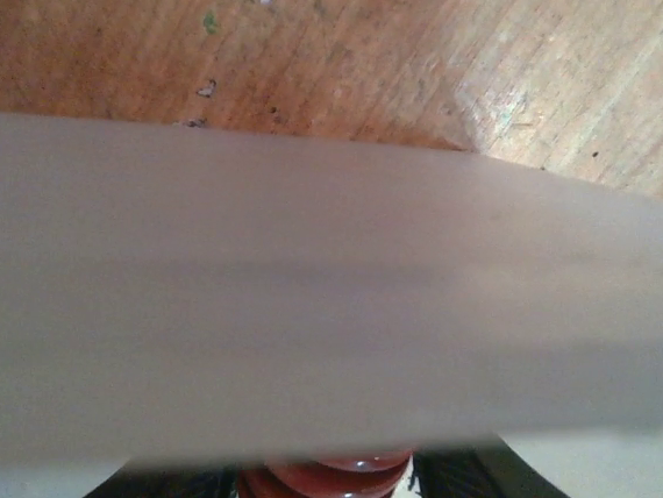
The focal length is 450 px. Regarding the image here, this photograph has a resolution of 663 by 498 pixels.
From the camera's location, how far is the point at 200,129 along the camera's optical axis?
0.249 feet

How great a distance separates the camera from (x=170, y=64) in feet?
0.23

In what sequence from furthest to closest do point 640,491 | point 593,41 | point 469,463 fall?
point 640,491, point 593,41, point 469,463

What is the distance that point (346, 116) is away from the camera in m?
0.08

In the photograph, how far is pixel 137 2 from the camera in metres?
0.07

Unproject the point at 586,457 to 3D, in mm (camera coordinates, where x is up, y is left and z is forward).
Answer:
(-64, -78, 138)

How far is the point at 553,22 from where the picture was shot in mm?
81

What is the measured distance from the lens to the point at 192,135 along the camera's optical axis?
0.246 feet

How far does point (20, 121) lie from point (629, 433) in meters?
0.17

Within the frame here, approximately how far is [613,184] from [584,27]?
3.5 cm

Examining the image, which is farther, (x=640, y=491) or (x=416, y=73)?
(x=640, y=491)

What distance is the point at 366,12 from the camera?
7.4 centimetres

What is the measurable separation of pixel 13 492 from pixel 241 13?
11.2cm

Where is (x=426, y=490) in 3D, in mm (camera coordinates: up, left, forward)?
(-45, -17, 83)

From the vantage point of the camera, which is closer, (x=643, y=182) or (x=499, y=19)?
(x=499, y=19)

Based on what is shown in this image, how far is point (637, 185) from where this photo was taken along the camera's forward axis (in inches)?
3.93

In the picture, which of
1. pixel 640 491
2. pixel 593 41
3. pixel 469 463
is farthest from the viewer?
pixel 640 491

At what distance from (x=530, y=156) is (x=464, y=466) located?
0.200 feet

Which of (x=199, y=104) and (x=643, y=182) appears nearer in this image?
(x=199, y=104)

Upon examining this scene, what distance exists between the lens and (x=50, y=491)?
10.2 centimetres

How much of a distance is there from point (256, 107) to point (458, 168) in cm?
4.0

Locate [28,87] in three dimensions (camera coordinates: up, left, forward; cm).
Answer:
(2.5, 4.7, 6.8)

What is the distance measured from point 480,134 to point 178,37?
0.06 metres
